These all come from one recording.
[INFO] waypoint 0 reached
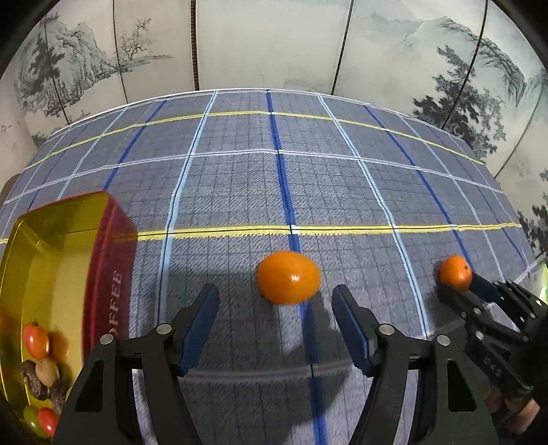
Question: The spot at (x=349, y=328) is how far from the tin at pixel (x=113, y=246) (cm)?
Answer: 15.2 cm

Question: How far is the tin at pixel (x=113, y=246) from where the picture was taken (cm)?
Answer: 11.4 cm

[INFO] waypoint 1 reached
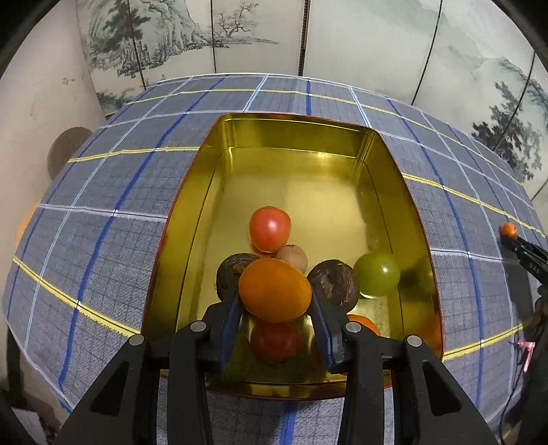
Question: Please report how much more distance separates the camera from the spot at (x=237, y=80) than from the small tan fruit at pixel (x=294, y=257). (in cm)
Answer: 24.8 cm

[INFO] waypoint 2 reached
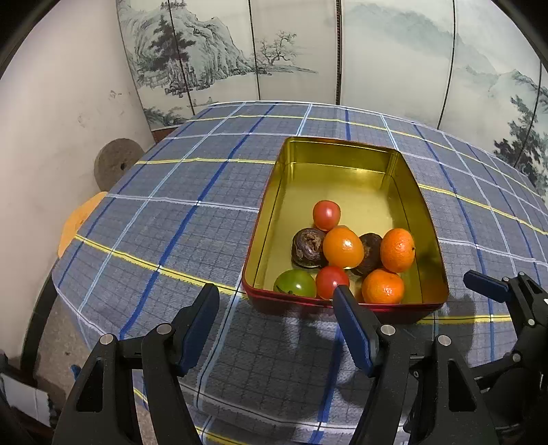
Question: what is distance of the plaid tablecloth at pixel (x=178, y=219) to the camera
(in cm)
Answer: 26.5 cm

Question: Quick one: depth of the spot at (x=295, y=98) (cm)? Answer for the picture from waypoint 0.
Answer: 34.0 cm

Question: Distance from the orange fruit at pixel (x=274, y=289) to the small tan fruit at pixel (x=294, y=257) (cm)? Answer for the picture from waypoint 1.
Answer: 4.7 cm

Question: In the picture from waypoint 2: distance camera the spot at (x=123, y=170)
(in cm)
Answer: 121.0 cm

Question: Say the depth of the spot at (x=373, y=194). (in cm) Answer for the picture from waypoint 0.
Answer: 20.7 cm

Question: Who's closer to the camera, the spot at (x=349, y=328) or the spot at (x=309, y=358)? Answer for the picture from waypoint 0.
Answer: the spot at (x=349, y=328)

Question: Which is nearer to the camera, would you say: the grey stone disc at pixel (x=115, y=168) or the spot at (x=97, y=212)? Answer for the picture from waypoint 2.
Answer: the spot at (x=97, y=212)

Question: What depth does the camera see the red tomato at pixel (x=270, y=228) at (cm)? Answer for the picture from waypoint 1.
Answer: 14.7 cm

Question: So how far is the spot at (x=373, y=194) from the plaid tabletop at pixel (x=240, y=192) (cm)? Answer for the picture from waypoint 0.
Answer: 13.9 cm

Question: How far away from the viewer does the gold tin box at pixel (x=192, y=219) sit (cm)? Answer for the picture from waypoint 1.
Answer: 16.1 cm

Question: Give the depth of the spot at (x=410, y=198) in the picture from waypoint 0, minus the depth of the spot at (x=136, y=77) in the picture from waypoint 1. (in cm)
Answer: -59.6 cm

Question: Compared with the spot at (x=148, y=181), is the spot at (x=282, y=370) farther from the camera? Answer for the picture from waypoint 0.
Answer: nope

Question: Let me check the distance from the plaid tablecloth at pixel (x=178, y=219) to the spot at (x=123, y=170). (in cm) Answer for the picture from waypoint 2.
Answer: 143.1 cm

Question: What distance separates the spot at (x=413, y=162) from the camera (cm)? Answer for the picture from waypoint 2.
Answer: 32.3 cm

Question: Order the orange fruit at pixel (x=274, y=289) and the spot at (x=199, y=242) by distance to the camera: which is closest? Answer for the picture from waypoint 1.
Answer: the orange fruit at pixel (x=274, y=289)

